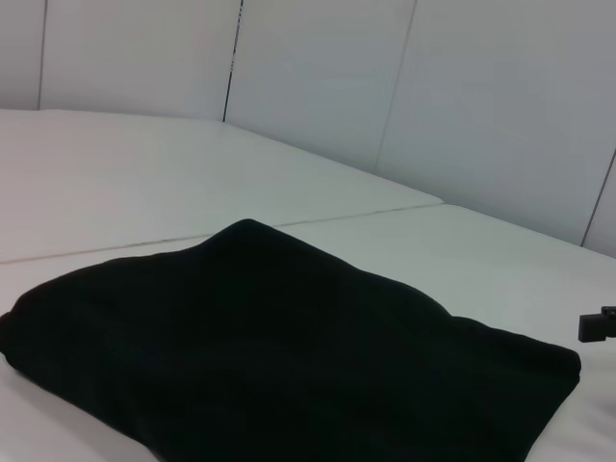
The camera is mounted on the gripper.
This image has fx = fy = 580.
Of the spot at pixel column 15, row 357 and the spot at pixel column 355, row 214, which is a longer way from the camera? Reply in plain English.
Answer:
It's the spot at pixel column 355, row 214.
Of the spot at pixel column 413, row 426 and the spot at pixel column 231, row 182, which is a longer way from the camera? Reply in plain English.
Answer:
It's the spot at pixel column 231, row 182.
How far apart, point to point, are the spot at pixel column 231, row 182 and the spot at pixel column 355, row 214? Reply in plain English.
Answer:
About 16.6 centimeters.
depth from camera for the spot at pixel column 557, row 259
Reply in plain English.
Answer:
73.3 centimeters from the camera.
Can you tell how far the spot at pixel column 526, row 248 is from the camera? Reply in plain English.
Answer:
Its depth is about 75.5 centimeters.
